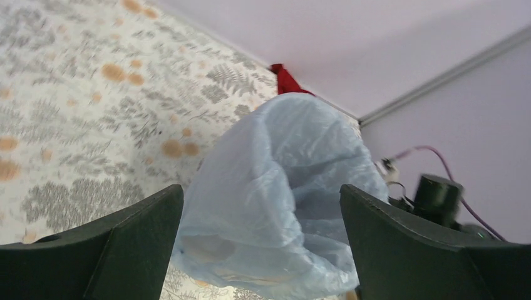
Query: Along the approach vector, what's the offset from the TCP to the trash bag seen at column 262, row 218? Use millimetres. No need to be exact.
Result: 30 mm.
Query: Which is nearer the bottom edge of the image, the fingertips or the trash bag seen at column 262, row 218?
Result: The trash bag seen at column 262, row 218.
